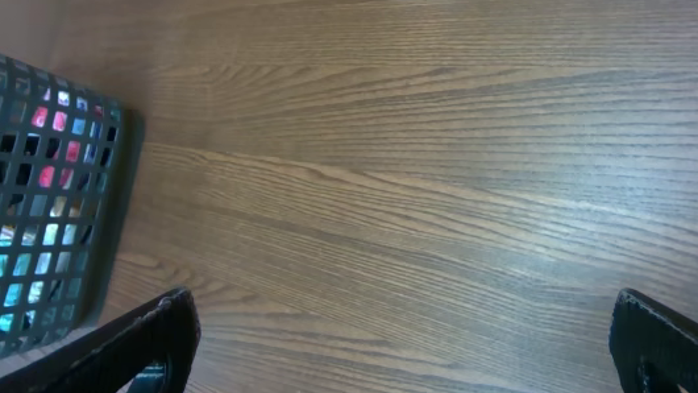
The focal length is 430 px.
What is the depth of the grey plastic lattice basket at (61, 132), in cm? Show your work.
Real size ≈ 34.0 cm
Edges: (63, 79), (63, 336)
Apparent size = 336 - 79 = 257 px
Depth = focal length * real size / apparent size = 430 * 34.0 / 257 = 56.9 cm
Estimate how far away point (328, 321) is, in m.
0.457
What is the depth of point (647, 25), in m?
0.373
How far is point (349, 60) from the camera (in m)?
0.510
